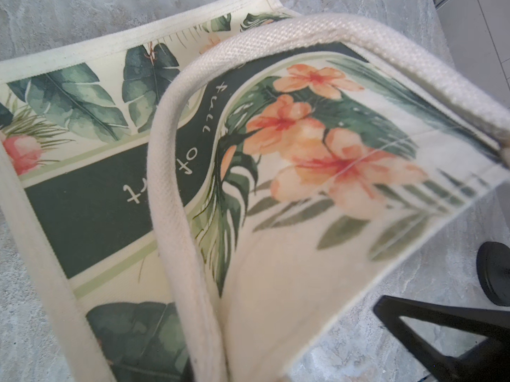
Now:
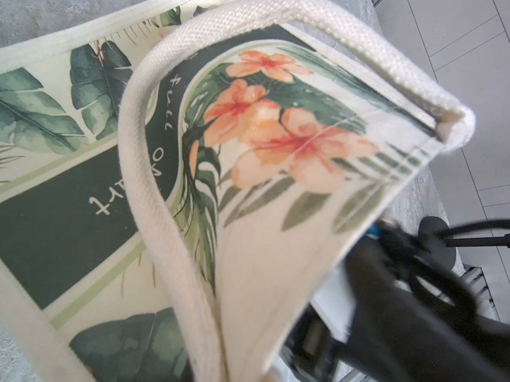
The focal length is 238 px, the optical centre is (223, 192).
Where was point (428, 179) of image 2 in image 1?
[493, 200]
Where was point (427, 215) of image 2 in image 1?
[489, 240]
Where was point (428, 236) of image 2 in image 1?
[488, 264]
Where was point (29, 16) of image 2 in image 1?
[96, 29]
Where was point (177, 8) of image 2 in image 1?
[228, 15]
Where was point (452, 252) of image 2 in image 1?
out of view
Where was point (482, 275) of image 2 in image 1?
out of view
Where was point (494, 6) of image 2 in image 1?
out of view
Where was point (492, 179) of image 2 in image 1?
out of view
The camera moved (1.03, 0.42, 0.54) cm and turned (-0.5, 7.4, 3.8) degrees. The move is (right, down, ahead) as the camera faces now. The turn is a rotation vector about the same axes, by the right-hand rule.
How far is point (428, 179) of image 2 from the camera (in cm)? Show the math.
Same point in image 1: (493, 200)
Lens distortion: small
With the camera's turn undone = (493, 200) rotated by (0.5, -7.4, -3.8) degrees = (431, 182)
Shift in x = 431 - 428 = 3 px, too small to triangulate
Depth ≈ 57.0 cm
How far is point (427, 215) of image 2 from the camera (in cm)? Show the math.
Same point in image 1: (489, 240)
Lens distortion: small
With the camera's turn undone = (489, 240) rotated by (0.5, -7.4, -3.8) degrees = (430, 218)
Shift in x = 430 - 427 = 3 px, too small to triangulate
Depth ≈ 53.9 cm
